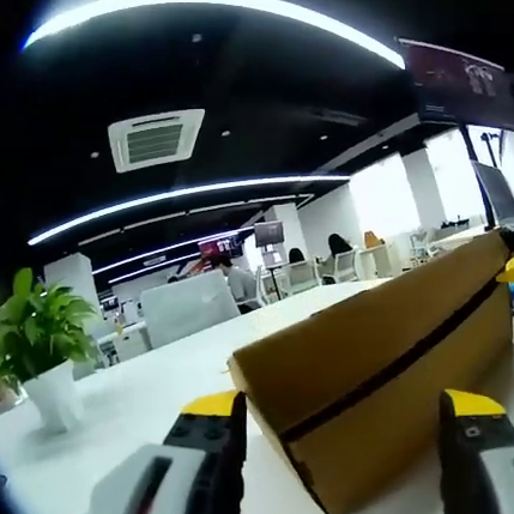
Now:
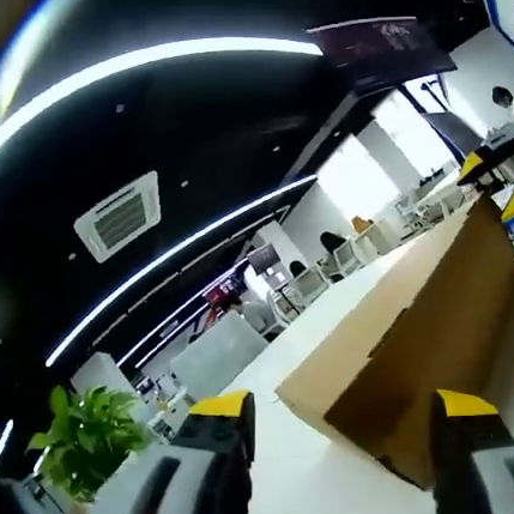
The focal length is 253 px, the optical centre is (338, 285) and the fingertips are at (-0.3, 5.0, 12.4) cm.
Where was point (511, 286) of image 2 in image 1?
[497, 353]
